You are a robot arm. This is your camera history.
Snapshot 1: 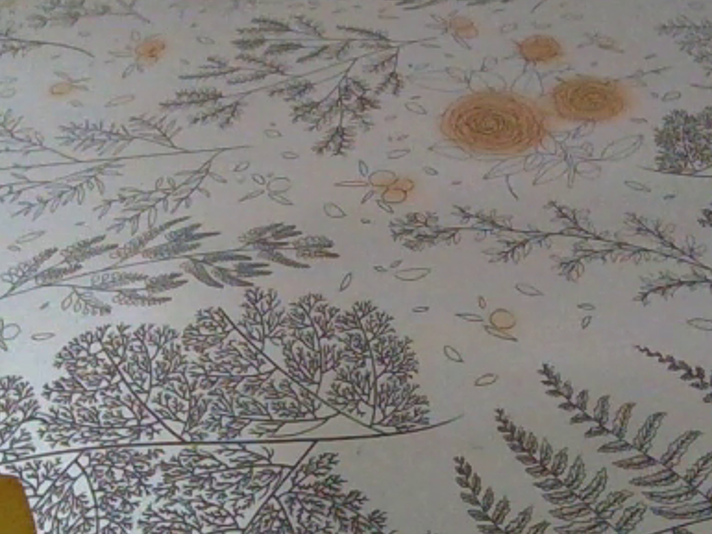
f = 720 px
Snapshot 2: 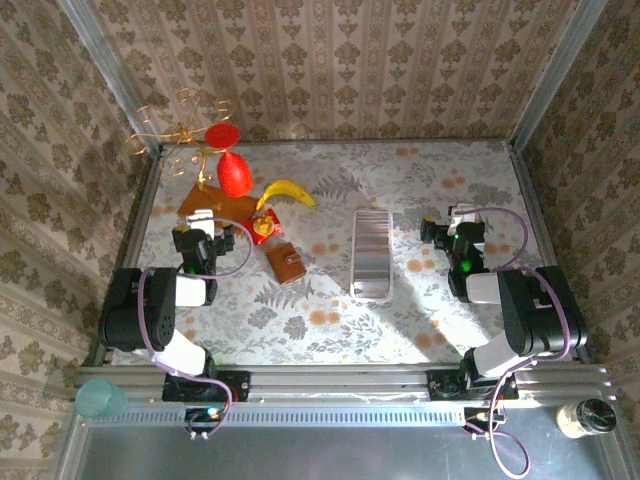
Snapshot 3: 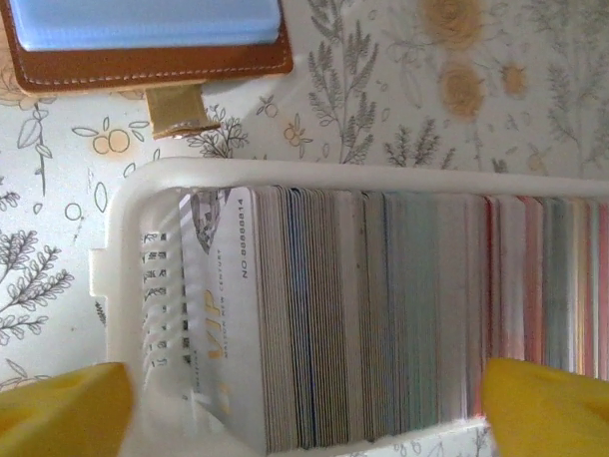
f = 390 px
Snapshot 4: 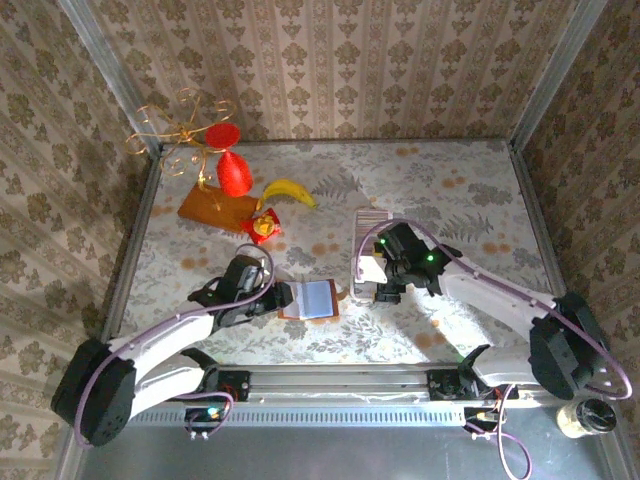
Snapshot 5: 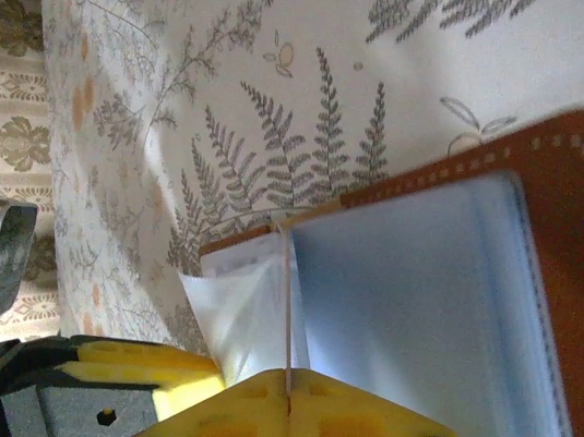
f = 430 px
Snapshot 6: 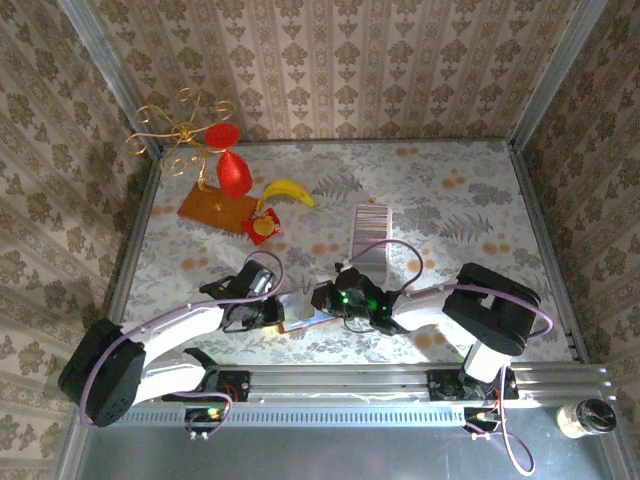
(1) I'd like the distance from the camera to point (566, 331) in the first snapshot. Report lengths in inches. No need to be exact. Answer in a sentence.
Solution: The z-distance from the camera to point (566, 331) in the first snapshot is 8 in.
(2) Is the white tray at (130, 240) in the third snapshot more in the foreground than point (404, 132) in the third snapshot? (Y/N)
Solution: Y.
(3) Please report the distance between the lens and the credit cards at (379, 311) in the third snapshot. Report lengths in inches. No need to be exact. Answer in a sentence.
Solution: The camera is separated from the credit cards at (379, 311) in the third snapshot by 5 in.
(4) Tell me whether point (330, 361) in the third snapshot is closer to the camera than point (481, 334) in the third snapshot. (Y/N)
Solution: Y.
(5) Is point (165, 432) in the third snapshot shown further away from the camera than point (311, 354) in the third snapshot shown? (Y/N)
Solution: Y.
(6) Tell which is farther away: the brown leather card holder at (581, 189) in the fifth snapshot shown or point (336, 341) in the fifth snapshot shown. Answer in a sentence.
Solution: Of the brown leather card holder at (581, 189) in the fifth snapshot shown and point (336, 341) in the fifth snapshot shown, the camera is farther from point (336, 341) in the fifth snapshot shown.
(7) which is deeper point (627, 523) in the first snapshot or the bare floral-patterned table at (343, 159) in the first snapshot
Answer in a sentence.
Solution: Given point (627, 523) in the first snapshot and the bare floral-patterned table at (343, 159) in the first snapshot, the farther one from the lens is the bare floral-patterned table at (343, 159) in the first snapshot.
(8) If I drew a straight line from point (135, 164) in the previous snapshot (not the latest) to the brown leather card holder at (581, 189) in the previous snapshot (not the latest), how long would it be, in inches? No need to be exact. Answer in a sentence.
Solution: In the real scene, point (135, 164) in the previous snapshot (not the latest) and the brown leather card holder at (581, 189) in the previous snapshot (not the latest) are separated by 9 in, point to point.
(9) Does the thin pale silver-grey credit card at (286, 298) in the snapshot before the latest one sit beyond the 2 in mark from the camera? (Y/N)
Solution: Y.
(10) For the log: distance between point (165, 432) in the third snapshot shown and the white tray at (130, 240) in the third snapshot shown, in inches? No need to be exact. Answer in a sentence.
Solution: Taking depth into account, point (165, 432) in the third snapshot shown and the white tray at (130, 240) in the third snapshot shown are 3 in apart.
